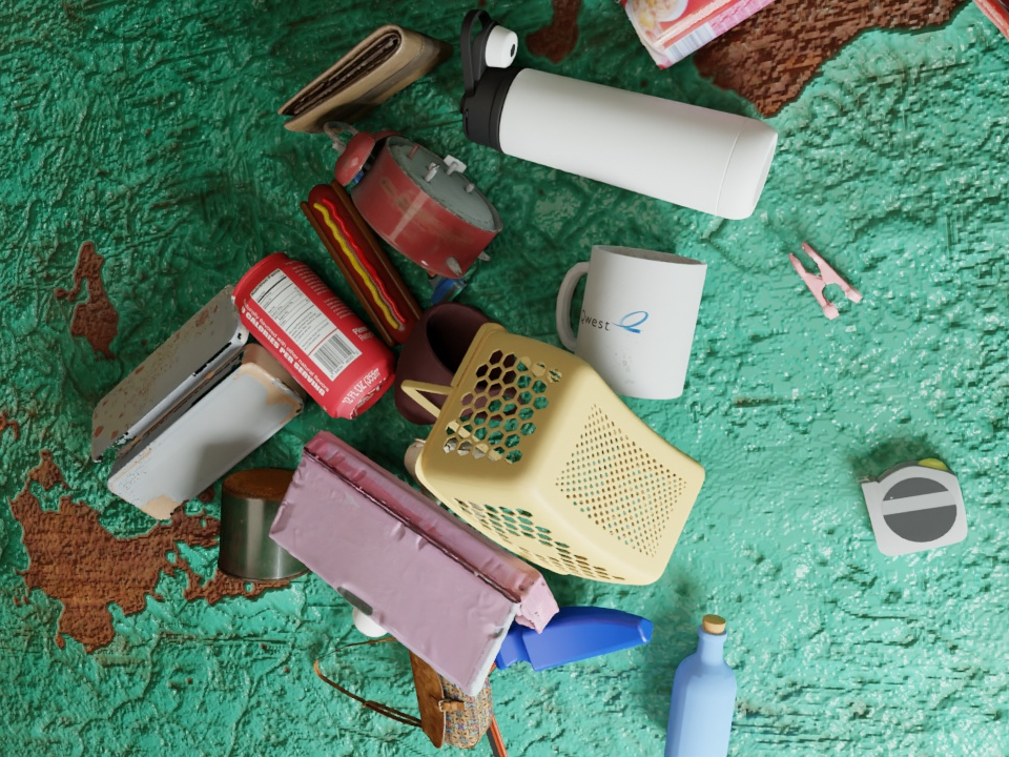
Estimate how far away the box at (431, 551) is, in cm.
76.5
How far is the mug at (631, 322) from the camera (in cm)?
72.1
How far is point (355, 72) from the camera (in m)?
0.730
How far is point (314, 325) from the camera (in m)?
0.778
